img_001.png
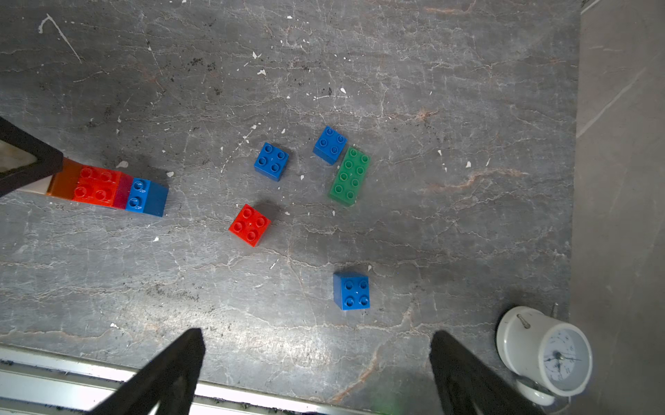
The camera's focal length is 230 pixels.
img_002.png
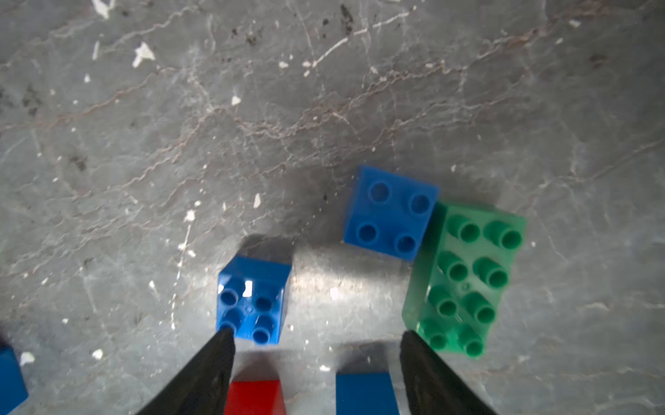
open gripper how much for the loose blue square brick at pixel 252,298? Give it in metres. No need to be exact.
0.03 meters
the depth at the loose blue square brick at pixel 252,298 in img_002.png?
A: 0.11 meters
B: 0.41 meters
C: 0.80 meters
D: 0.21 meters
A
